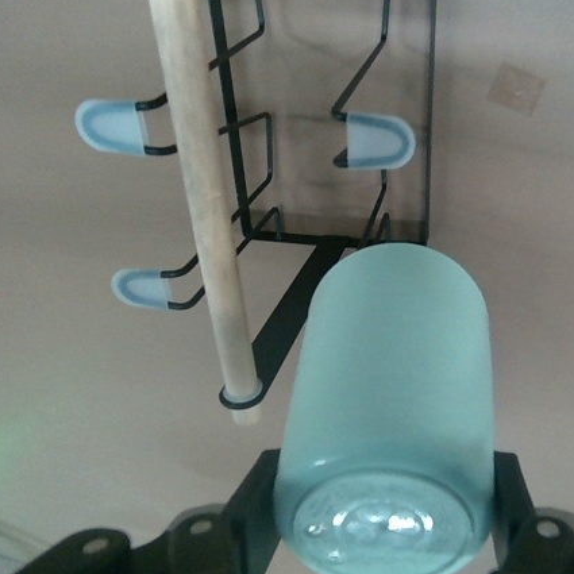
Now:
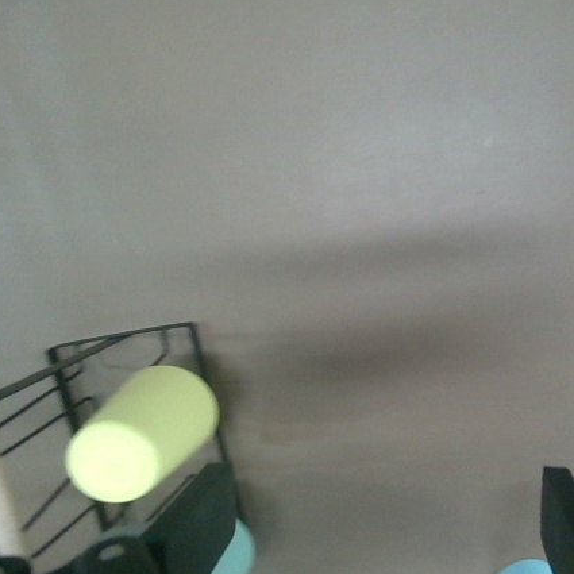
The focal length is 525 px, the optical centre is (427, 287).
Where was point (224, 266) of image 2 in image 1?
out of view
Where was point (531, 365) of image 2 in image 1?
out of view
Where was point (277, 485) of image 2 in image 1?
[485, 171]
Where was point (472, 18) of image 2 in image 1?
out of view
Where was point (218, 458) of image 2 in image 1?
[412, 108]
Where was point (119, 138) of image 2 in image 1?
out of view
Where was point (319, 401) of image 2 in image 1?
out of view
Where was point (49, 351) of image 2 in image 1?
out of view
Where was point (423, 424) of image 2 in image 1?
out of view
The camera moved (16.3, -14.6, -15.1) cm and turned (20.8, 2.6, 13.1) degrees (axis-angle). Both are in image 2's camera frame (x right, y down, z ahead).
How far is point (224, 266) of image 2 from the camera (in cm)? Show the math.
In image 1: out of view, so can't triangulate
Depth ≈ 46.6 cm
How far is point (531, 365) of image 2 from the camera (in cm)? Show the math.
In image 1: out of view, so can't triangulate
Depth ≈ 48.8 cm
